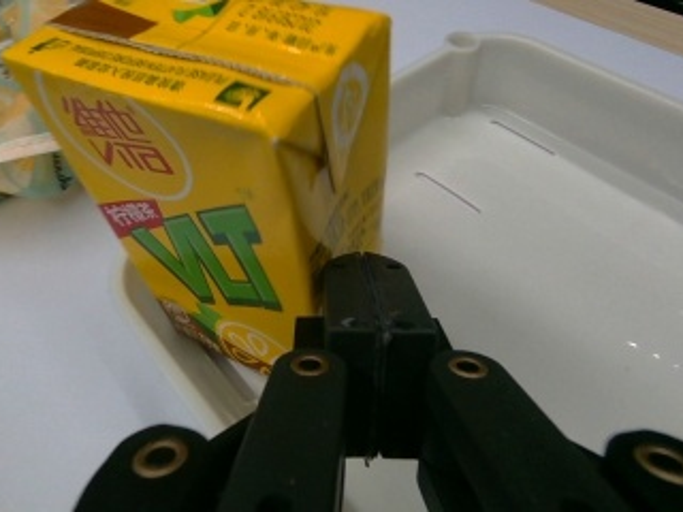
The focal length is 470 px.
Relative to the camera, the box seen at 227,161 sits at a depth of 0.08 m.
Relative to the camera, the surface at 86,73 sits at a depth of 0.08 m.
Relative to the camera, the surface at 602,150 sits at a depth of 0.22 m.
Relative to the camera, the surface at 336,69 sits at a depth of 0.08 m.
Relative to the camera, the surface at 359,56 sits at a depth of 0.09 m.
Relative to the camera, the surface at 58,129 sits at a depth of 0.09 m.
